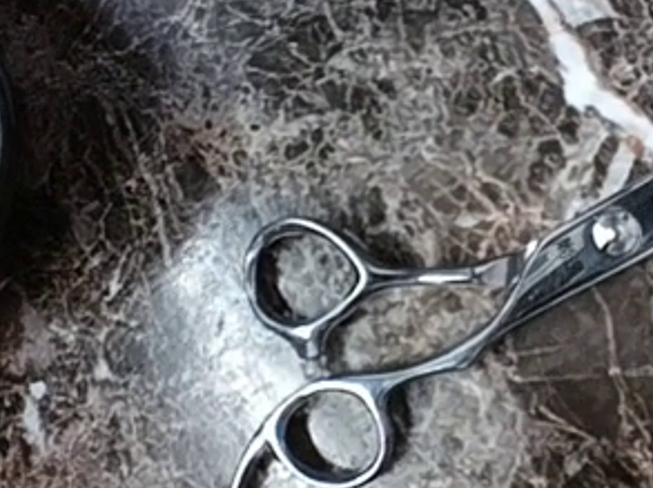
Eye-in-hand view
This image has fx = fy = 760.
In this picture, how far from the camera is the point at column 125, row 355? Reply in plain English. Its depth is about 17.9 cm.
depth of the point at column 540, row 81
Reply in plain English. 14.1 cm from the camera.
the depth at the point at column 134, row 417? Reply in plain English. Depth: 17.6 cm.
